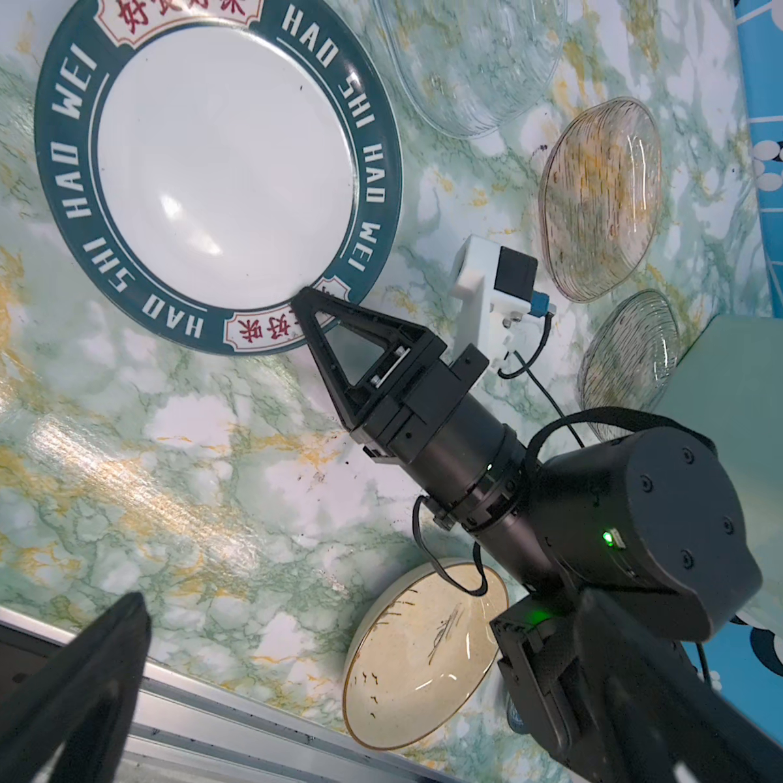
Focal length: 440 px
**to reach the dark-rimmed plate located at (222,170) do the jaws go right?**
Nope.

**Distance from the jaw tips to the dark-rimmed plate located at (222,170) along the approach axis?**
200 millimetres.

**Vertically, in the gripper's view, how far is the dark-rimmed plate located at (222,170) from the jaws' center line?**
70 millimetres up.

